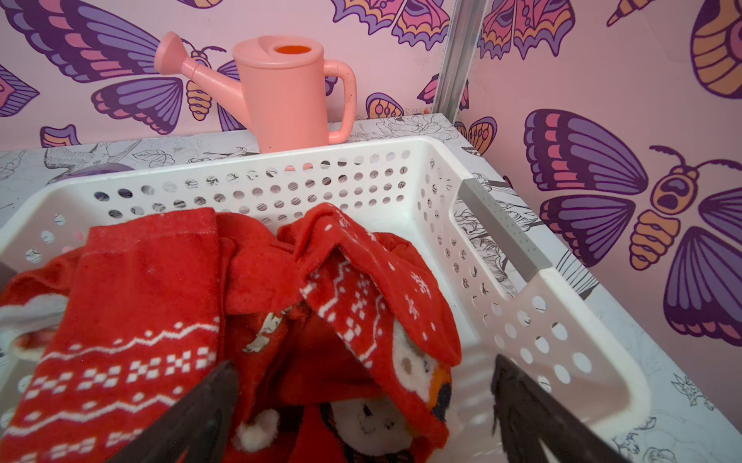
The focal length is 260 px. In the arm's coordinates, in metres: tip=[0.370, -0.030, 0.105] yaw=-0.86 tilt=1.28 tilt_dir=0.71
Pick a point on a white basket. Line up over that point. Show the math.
White basket: pixel (392, 182)
Going straight down, the gripper lands at: (363, 420)
Error right in the image ≈ 0.026 m
Error up in the image ≈ 0.181 m
Image right, in the arm's axes = (cos(yaw), sin(yaw)) = (cos(-0.86), sin(-0.86)) = (0.652, -0.758)
Image up, in the arm's axes = (-sin(yaw), cos(yaw)) = (0.758, 0.652)
Move = error right · image right + error up · image up = 0.026 · (0.652, -0.758) + 0.181 · (0.758, 0.652) = (0.154, 0.098) m
Goal = tip + move = (0.370, -0.030) + (0.154, 0.098) = (0.524, 0.068) m
Distance to move = √(0.154² + 0.098²) = 0.183 m
Lined up to begin with (within 0.02 m)? 0.183 ≥ 0.02, so no
